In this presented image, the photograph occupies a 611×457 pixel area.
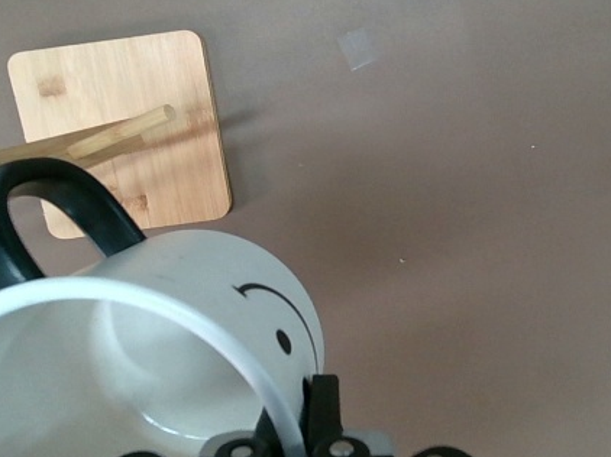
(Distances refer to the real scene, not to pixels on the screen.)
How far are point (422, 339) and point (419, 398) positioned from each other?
6.2cm

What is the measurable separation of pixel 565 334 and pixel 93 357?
45.5 cm

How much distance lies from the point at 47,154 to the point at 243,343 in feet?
0.831

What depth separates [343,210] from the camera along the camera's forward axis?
0.495m

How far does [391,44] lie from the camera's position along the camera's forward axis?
0.454 metres

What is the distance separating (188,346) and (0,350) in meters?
0.070

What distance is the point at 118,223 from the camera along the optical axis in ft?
0.505

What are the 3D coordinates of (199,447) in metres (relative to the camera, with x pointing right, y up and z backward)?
(-0.039, -0.081, -0.216)

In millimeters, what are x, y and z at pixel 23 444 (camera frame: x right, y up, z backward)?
(-78, -60, -165)

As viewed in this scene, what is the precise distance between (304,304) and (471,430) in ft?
1.415

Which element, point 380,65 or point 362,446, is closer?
point 362,446

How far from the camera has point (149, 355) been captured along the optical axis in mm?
211

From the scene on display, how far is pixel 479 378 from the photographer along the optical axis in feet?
1.757

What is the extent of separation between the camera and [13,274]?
0.125 meters

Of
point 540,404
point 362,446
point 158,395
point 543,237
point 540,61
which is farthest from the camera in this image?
point 540,404

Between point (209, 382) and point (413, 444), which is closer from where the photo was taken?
point (209, 382)

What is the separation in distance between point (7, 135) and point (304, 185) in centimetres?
25.6

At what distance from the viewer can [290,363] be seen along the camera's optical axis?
14.4cm

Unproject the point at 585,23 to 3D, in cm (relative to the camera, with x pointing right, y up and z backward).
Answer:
(23.4, 17.1, -44.2)

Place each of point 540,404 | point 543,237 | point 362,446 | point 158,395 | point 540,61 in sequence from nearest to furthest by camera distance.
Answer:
point 362,446
point 158,395
point 540,61
point 543,237
point 540,404

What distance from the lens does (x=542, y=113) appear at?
1.523 ft

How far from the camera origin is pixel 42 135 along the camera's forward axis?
480 millimetres

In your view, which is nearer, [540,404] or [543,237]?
[543,237]
